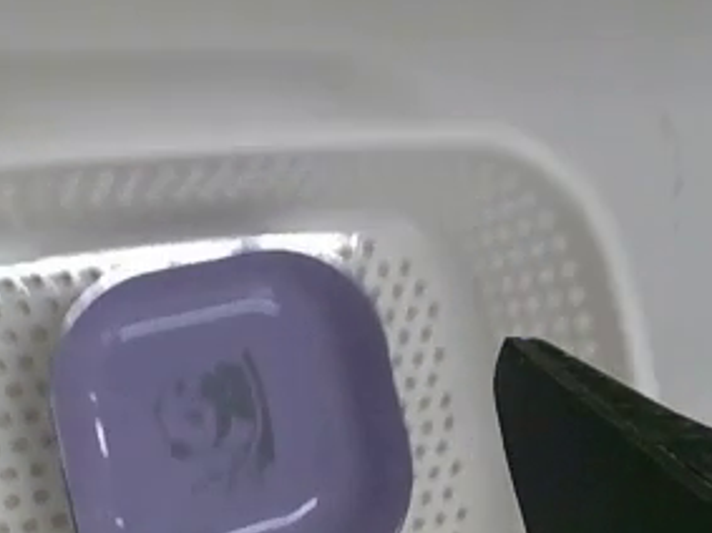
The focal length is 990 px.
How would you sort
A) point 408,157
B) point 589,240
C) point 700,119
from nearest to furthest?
point 408,157 → point 589,240 → point 700,119

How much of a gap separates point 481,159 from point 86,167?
0.163 metres

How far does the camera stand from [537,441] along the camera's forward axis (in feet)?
0.449

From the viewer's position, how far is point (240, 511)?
1.349 feet

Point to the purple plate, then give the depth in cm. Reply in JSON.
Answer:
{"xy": [232, 438], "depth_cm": 41.2}

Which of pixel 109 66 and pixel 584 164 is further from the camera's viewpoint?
pixel 584 164

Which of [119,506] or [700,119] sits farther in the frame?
[700,119]

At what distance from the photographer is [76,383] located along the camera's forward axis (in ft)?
1.256

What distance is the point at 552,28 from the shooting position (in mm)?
533

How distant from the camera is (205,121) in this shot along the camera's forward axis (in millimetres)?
433

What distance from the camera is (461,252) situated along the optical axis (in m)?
0.470

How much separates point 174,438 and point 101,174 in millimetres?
119

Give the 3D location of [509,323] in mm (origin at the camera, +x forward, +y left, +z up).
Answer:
(466, -69, -26)

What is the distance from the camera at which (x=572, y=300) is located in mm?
435

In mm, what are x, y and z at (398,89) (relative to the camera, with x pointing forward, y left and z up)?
(484, -20, 86)

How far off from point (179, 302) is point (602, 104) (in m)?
0.267

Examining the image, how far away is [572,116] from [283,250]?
18.9 centimetres

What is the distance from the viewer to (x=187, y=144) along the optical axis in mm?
337
